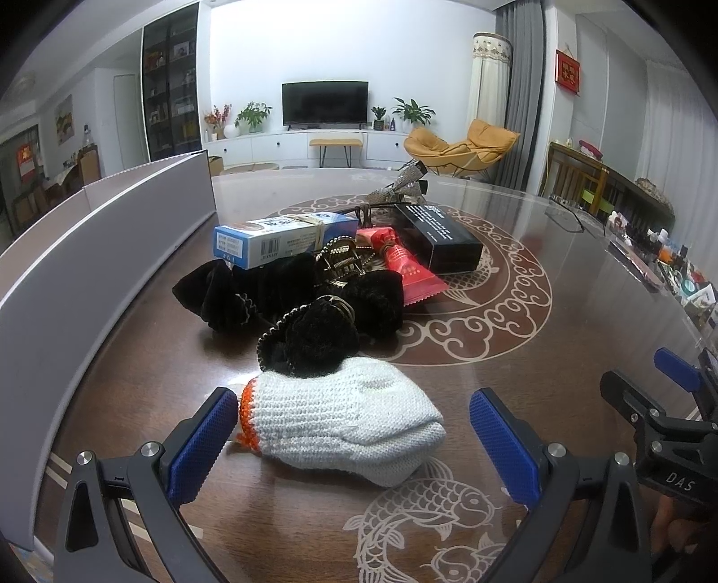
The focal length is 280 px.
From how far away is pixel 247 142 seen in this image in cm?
235.0

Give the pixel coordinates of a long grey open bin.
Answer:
(90, 251)

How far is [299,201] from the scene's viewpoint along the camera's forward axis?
0.427 meters

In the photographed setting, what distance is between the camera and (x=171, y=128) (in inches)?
84.36

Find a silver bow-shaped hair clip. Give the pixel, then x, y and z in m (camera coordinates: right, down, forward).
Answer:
(400, 191), at (0.066, -0.165, 0.345)

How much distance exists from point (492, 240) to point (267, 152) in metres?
2.828

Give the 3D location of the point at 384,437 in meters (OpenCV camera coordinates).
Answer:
(0.013, 0.050, 0.103)

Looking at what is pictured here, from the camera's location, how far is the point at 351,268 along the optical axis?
208mm

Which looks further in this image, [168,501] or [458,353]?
[458,353]

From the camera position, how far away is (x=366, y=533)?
104 millimetres

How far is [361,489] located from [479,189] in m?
0.656

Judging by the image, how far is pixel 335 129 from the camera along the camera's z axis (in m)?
2.344

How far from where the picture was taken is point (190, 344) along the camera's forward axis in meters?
0.197

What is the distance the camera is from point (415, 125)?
8.135 feet

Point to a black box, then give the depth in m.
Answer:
(442,238), 0.251 m

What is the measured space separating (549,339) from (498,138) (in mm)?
2528

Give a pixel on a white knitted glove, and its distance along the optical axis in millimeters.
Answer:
(346, 417), 107 millimeters

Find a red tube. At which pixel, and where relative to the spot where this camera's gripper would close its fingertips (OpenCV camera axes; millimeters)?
(404,265), offset (45, -75, 95)

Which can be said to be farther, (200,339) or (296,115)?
(296,115)

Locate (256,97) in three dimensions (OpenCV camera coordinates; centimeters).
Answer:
(-102.4, -232.2, 216.2)

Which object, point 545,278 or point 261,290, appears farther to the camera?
point 545,278

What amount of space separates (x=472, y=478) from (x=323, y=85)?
318.8cm
